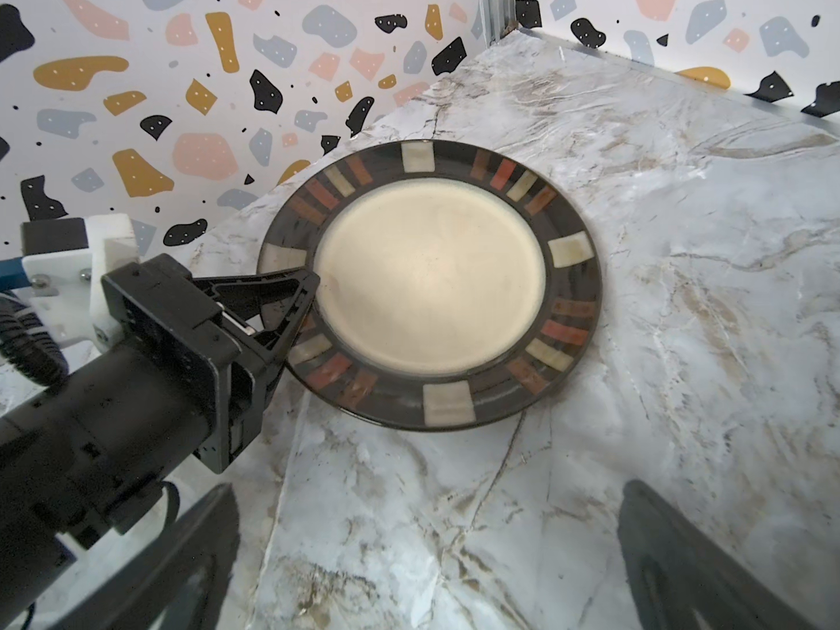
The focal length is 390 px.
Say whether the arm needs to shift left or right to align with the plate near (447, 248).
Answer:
Looks like right.
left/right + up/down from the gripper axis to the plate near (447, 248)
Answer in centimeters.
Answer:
Move 1.6 centimeters right and 2.0 centimeters down.
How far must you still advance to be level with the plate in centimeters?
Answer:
Roughly 20.5 centimeters ahead of the tips.
